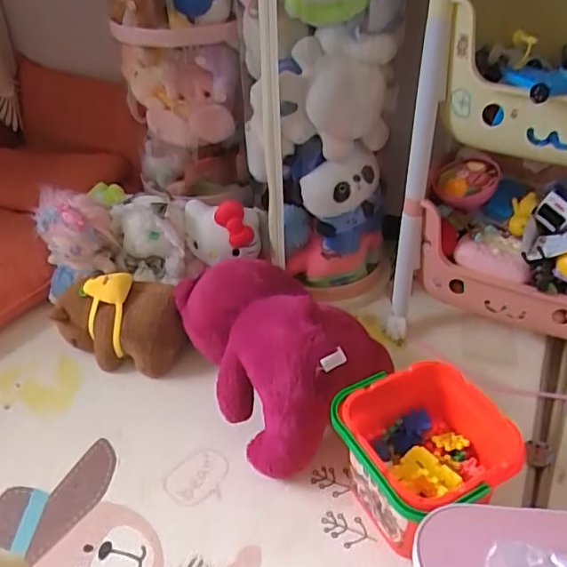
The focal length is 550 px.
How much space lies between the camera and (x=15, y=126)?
4.989 feet

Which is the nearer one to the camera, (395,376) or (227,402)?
(395,376)

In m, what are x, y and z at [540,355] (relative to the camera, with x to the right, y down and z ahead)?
(0.429, 0.119, 0.918)

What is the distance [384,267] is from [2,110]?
1.141 meters

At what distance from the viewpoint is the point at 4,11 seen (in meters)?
1.495

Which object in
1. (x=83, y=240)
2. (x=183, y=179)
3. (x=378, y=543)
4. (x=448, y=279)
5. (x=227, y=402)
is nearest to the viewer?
(x=378, y=543)

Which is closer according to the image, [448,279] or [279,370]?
[279,370]

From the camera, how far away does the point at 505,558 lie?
1.339 ft

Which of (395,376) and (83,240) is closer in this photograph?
(395,376)

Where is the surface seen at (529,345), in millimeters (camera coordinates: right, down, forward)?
(417, 105, 933)

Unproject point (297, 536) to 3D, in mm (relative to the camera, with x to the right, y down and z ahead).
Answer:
(18, 328, 714)

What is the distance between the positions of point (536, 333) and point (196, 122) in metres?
0.715

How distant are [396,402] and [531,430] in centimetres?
24.6

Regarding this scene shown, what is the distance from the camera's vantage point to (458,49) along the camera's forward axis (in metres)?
0.699

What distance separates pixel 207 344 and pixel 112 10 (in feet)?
2.125

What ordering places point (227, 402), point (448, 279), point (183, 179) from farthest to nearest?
1. point (183, 179)
2. point (448, 279)
3. point (227, 402)

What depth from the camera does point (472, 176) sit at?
0.907 m

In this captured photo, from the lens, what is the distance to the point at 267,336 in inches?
29.31

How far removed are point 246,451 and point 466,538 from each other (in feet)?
1.298

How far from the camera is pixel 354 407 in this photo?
68.9cm

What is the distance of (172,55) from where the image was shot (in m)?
0.972

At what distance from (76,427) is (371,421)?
1.547 feet

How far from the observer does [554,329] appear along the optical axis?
86.4 cm
